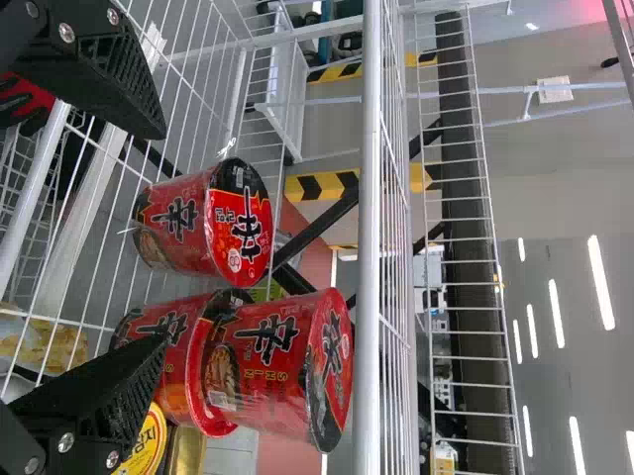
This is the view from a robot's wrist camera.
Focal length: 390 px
Operator: What's the depth to the point at 473,298? A rough figure will do. Don't use digits.
Robot: four hundred twenty-seven millimetres
Operator: Which one is farther, camera-wise: the point at 541,20 or the point at 475,108?
Robot: the point at 541,20
Operator: Calculate the distance from the point at 191,223 to the point at 473,298. A rough figure will do. Don't use digits.
Robot: three hundred five millimetres
Operator: how far between the point at 541,20 and the point at 475,386
A rough figure will do. Don't use digits.
Robot: one thousand eight hundred twenty-one millimetres
Operator: The point at 475,108 from the point at 164,236, distance? A rough figure will do. Don't use digits.
Robot: four hundred ten millimetres
